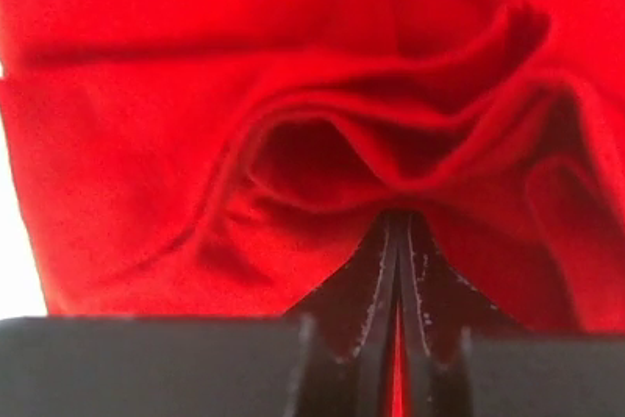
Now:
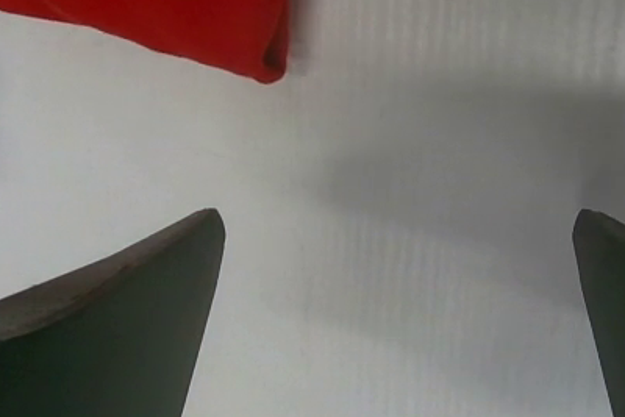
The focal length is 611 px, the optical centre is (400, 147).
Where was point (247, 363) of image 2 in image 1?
out of view
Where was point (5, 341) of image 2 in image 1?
on the gripper
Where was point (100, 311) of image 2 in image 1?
on the gripper
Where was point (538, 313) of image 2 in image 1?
out of view
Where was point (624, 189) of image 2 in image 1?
out of view
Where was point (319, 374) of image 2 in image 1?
out of view
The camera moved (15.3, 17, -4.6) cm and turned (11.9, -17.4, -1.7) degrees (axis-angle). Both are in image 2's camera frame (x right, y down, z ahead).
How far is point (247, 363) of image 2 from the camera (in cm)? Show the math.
In image 1: out of view, so can't triangulate
Depth: about 22.8 cm
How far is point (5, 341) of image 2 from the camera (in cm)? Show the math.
In image 1: it moves with the camera, so can't triangulate
Depth: about 6.8 cm
